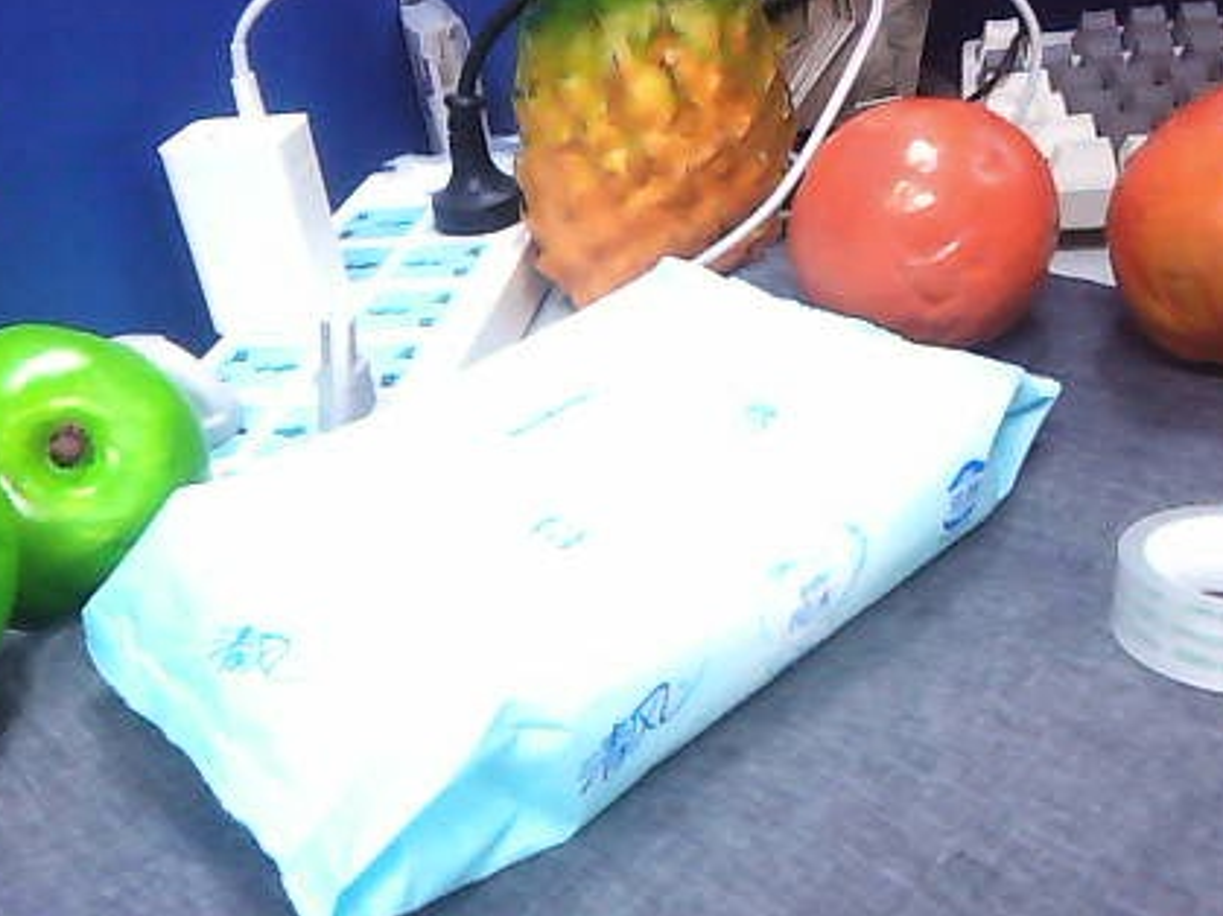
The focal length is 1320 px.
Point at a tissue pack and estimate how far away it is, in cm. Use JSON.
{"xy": [558, 576], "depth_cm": 26.8}
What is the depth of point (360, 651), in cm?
25.5
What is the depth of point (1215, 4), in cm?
54.8
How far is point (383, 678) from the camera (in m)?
0.25
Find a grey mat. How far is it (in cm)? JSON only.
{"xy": [985, 905], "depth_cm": 23.8}
